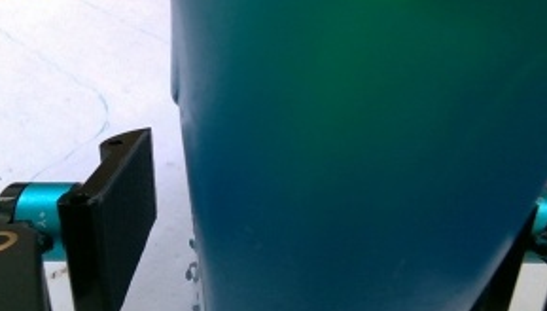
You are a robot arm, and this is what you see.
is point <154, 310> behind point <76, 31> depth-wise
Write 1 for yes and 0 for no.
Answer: 0
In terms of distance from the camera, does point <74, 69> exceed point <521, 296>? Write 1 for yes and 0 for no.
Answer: 1
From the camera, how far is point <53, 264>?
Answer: 6.6 inches
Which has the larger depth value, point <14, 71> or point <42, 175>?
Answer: point <14, 71>
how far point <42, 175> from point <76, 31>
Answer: 5.9 inches
